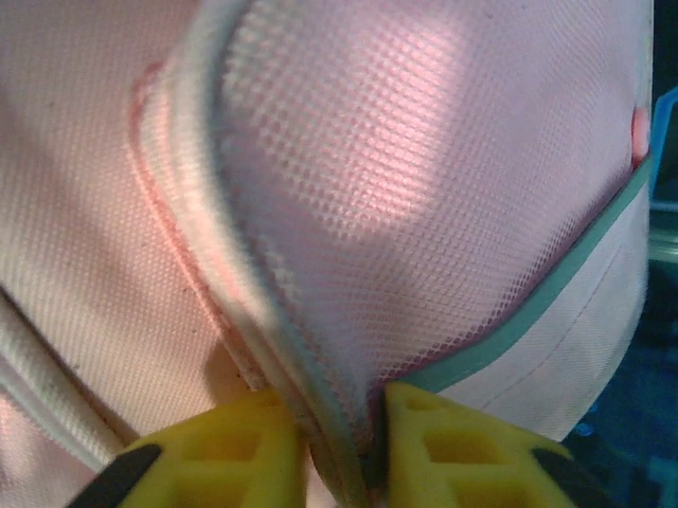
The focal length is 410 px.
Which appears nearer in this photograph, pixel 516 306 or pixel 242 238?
pixel 242 238

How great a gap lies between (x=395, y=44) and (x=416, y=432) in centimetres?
6.7

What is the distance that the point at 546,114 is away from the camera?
0.11 metres

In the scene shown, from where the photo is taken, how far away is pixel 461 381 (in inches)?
4.07

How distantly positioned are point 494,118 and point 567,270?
0.06 metres

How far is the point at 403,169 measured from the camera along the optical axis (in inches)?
3.17

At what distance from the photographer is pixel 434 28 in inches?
3.03

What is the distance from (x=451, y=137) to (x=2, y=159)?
83 mm

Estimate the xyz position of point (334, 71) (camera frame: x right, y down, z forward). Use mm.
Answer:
(-1, -30, 68)

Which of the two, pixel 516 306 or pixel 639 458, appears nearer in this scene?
pixel 516 306

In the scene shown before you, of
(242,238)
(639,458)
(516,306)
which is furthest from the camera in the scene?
(639,458)

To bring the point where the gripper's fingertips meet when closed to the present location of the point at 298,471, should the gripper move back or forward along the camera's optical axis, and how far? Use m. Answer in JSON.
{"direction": "back", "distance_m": 0.030}

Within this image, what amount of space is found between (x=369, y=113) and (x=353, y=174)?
11 millimetres

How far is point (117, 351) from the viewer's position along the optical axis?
7.9cm

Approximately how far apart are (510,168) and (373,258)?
0.157ft

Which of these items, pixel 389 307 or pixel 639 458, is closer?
pixel 389 307

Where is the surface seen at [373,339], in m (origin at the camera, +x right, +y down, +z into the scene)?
(0.007, 0.017, 0.083)

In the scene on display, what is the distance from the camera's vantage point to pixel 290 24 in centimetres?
6.2

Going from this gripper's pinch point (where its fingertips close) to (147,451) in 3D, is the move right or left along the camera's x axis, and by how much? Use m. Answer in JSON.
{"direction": "left", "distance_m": 0.030}

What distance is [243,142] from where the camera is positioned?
6.3 cm

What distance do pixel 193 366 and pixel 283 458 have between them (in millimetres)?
30

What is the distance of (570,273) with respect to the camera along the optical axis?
0.435 feet

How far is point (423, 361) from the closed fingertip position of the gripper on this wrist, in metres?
0.02

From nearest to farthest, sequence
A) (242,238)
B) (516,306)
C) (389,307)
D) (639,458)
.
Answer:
(242,238), (389,307), (516,306), (639,458)

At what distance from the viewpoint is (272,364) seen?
0.07 meters

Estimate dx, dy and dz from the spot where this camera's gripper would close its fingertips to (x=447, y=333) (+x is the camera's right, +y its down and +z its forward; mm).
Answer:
(24, -15, 4)

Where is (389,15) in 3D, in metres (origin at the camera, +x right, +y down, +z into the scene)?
(0.009, -0.041, 0.071)
